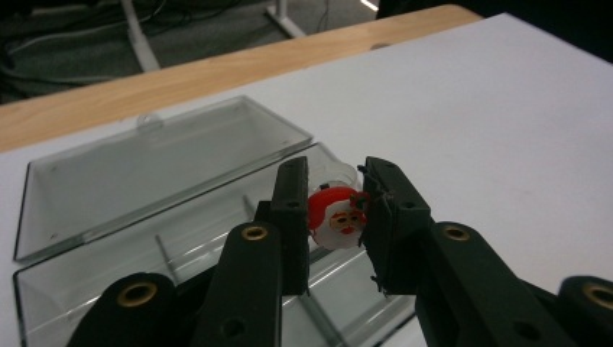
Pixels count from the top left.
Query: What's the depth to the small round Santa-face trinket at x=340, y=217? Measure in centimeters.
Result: Around 8.2cm.
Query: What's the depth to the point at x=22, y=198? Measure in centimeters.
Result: Around 20.9cm.
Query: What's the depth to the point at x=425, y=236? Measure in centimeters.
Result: Around 7.2cm.
